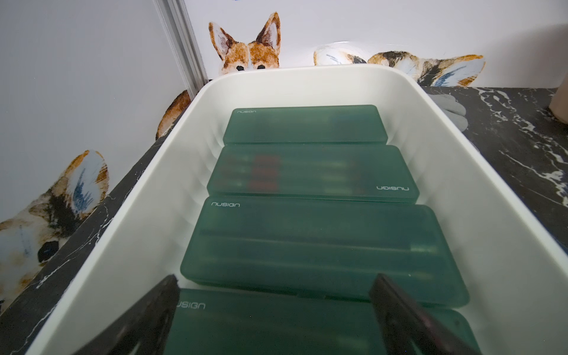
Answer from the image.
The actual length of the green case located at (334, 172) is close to 193 mm.
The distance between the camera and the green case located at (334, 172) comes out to 195 mm.
